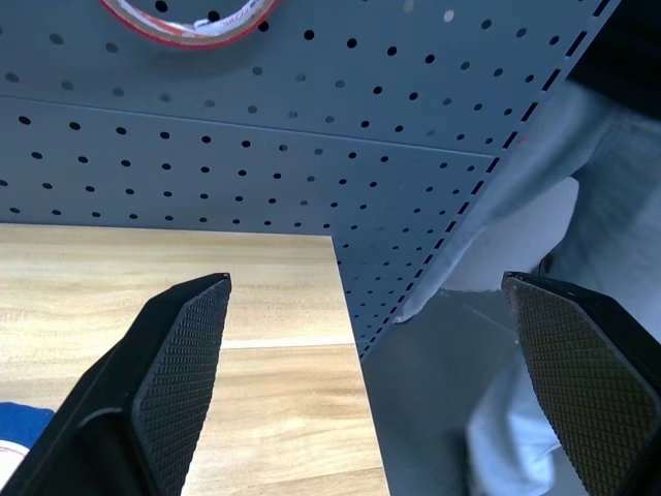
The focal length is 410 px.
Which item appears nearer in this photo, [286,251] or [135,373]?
[135,373]

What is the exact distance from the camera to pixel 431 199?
369 millimetres

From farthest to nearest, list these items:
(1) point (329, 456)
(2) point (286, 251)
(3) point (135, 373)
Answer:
1. (2) point (286, 251)
2. (1) point (329, 456)
3. (3) point (135, 373)

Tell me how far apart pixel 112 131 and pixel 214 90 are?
73 mm

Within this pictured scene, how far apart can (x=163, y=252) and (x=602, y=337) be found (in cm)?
29.8

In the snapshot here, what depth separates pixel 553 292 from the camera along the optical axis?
0.277 ft

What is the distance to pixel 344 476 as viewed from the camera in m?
0.223

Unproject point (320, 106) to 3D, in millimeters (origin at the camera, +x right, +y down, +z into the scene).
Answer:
(-3, -92, 265)

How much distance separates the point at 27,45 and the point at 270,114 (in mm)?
132

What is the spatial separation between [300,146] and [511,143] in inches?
6.82

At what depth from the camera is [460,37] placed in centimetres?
24.4

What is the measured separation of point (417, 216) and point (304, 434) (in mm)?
229

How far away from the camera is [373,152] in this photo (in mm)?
306

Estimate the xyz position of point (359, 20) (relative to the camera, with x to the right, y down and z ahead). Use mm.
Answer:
(19, -126, 224)

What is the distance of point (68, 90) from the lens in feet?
0.762

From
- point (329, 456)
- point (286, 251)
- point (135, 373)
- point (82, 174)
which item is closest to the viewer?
point (135, 373)

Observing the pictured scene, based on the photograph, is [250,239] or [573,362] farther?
[250,239]

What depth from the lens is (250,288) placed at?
1.002 feet

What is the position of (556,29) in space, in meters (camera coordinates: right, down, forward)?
(0.145, -0.137, 0.252)

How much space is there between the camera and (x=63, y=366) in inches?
9.18

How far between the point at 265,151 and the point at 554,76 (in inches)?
8.23

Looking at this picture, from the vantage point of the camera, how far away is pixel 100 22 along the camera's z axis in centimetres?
20.4

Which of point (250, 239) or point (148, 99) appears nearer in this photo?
point (148, 99)
